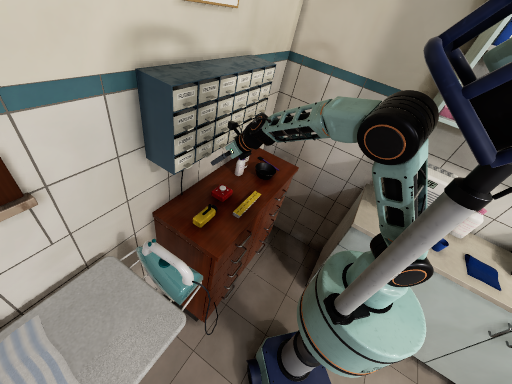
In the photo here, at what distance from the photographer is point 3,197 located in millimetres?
514

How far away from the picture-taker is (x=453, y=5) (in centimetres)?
100.9

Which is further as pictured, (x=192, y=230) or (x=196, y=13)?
(x=192, y=230)

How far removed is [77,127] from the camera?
589 millimetres

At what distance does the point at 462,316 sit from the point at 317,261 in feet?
2.998

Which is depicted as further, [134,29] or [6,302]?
[6,302]

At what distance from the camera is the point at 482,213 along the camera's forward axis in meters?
1.237

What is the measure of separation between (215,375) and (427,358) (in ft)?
4.475

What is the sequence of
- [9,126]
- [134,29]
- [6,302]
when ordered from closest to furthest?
[9,126]
[134,29]
[6,302]

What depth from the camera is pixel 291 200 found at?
6.606 ft

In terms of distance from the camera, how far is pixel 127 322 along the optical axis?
26.94 inches

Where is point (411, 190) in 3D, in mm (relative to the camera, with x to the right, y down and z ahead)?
(300, -3, 442)

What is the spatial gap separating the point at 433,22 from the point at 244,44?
88.6 centimetres

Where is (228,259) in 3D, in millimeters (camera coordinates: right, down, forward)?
(-138, 340, 1154)

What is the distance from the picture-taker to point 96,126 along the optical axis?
629 millimetres

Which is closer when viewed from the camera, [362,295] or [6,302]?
[362,295]

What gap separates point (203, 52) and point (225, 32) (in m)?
0.136

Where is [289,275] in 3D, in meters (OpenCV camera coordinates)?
(0.279, 0.695, 1.907)

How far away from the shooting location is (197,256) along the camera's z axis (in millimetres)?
1022

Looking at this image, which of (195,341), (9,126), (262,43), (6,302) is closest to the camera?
(9,126)

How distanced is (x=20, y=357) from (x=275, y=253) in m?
1.655

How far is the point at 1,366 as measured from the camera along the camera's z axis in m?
0.562

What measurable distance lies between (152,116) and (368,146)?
0.615 metres
